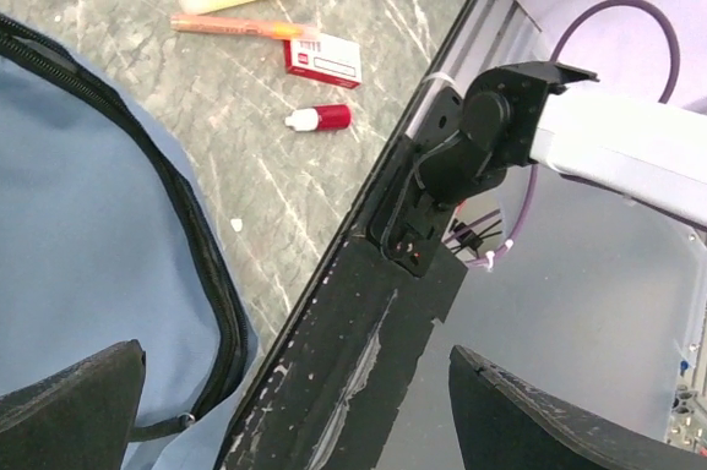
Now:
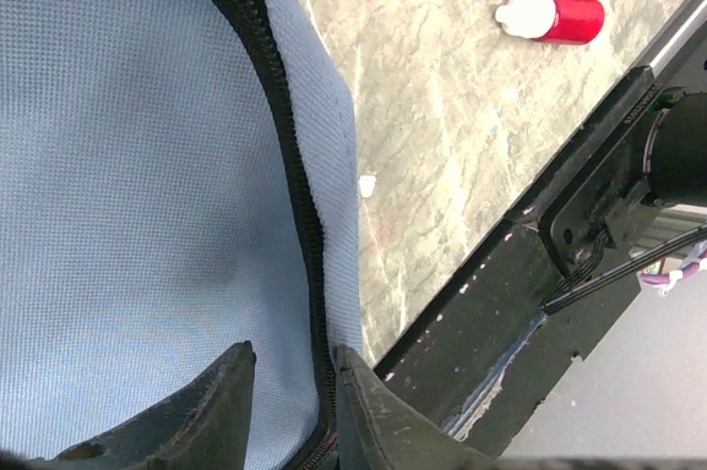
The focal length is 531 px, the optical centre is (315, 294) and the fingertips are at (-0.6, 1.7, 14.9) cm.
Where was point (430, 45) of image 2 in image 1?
[253, 145]
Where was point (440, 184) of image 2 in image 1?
[285, 218]
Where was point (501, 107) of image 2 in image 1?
[310, 170]
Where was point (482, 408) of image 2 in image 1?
[370, 362]
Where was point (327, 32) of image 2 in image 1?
[189, 149]
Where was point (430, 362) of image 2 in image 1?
[318, 332]
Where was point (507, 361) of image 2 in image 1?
[378, 326]
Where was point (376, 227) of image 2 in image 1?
[250, 247]
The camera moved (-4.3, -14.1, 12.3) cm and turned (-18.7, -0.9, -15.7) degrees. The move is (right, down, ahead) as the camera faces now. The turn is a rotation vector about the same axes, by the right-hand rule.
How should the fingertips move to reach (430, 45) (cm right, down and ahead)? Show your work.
Match in image 1: (253, 145)
Lens distortion: small
Corrected for the turn = (253, 145) rotated by (18.7, 0.9, 15.7) degrees = (328, -80)
Parallax in y = -80 - 45 = -125 px
Pixels from centre = -80 - 294 = -374 px
Depth = (focal length × move down - pixels from centre × move ahead) / parallax = (531 × (-14.1) - (-374) × 12.3) / (-125) = (-7487.1 - (-4600.2)) / (-125) = -2886.9 / (-125) = 23.1 cm
Right of the camera = (x - centre x) × depth / focal length = (430 - 315) × 23.1 / 531 = 5.0 cm
Down from the camera = (y - centre y) × depth / focal length = (45 - 294) × 23.1 / 531 = -10.8 cm
From the fingertips = (right, down, depth) - fingertips = (5.0, -10.8, 23.1) - (-0.6, 1.7, 14.9) = (5.6, -12.5, 8.2) cm
Between the fingers? no
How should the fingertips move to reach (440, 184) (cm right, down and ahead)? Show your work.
Match in image 1: (285, 218)
Lens distortion: small
Corrected for the turn = (285, 218) rotated by (18.7, 0.9, 15.7) degrees = (340, 23)
Parallax in y = 23 - 184 = -161 px
Pixels from centre = 23 - 294 = -271 px
Depth = (focal length × move down - pixels from centre × move ahead) / parallax = (531 × (-14.1) - (-271) × 12.3) / (-161) = (-7487.1 - (-3333.3)) / (-161) = -4153.8 / (-161) = 25.8 cm
Right of the camera = (x - centre x) × depth / focal length = (440 - 315) × 25.8 / 531 = 6.1 cm
Down from the camera = (y - centre y) × depth / focal length = (184 - 294) × 25.8 / 531 = -5.3 cm
From the fingertips = (right, down, depth) - fingertips = (6.1, -5.3, 25.8) - (-0.6, 1.7, 14.9) = (6.7, -7.0, 10.9) cm
Between the fingers? no
